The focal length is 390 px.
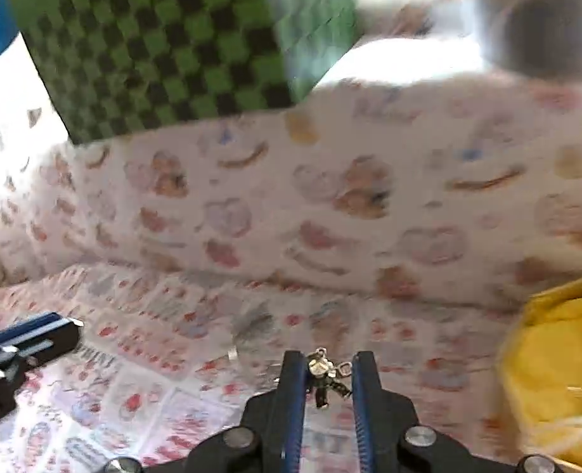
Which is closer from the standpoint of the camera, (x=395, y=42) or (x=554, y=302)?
(x=554, y=302)

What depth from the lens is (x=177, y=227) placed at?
28.6cm

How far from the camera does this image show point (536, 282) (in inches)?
7.52

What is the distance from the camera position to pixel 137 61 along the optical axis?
6.73 inches

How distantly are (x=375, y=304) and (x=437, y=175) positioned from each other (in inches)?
3.96

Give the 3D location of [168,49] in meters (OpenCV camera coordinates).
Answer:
(-0.059, -0.087, 0.161)

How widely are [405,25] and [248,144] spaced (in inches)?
5.39

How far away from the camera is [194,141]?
224 millimetres

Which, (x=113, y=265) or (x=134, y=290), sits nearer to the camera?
(x=134, y=290)

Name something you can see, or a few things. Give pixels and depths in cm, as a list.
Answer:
- grey container (541, 0): 11.9 cm

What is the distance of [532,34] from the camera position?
0.13m

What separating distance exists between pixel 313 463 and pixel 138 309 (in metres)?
0.19

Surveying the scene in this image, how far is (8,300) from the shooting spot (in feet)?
1.31

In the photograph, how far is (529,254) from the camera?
0.598 ft

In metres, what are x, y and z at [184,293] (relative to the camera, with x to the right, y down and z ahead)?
(-0.085, 0.044, 0.299)

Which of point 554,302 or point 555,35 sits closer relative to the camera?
point 555,35

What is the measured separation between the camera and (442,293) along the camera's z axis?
0.744ft

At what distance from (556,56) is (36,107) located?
0.55 meters
